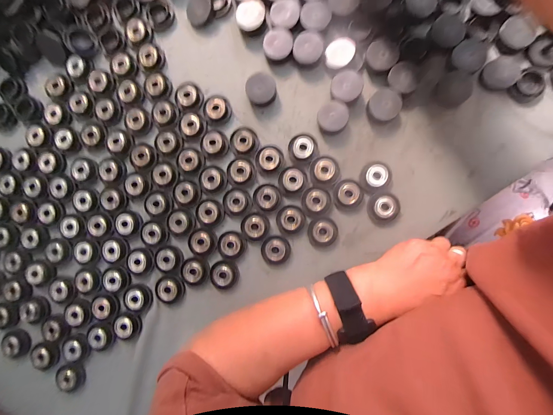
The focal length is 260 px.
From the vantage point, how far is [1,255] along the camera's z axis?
1.022 feet

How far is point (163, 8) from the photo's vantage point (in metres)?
0.299

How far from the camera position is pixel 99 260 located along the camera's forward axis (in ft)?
0.978

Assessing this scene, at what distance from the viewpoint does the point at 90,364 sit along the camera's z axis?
29.8 centimetres

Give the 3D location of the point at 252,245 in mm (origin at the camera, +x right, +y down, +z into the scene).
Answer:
(-27, 43, 287)

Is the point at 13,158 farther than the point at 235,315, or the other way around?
the point at 13,158

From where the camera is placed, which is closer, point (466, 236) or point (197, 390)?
point (197, 390)

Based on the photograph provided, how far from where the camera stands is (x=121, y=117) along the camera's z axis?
29.8cm

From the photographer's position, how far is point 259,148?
287 millimetres

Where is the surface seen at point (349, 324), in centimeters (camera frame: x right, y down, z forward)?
(6.5, 10.5, 22.9)

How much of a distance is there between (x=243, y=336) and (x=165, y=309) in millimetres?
114

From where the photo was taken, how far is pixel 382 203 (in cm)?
26.8

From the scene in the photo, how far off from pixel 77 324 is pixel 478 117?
1.652ft

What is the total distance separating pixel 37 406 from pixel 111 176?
28.2 cm

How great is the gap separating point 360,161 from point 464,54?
14.4 centimetres

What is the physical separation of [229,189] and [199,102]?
106mm

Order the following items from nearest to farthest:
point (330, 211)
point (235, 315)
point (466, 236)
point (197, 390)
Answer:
point (197, 390)
point (235, 315)
point (330, 211)
point (466, 236)

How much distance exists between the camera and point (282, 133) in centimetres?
28.7

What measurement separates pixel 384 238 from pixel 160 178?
25.6 centimetres

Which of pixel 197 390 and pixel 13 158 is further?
pixel 13 158

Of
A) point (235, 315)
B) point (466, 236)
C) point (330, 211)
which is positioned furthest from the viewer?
point (466, 236)

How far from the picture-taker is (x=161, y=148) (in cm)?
29.3

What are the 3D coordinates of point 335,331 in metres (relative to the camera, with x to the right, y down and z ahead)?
(0.052, 0.110, 0.228)
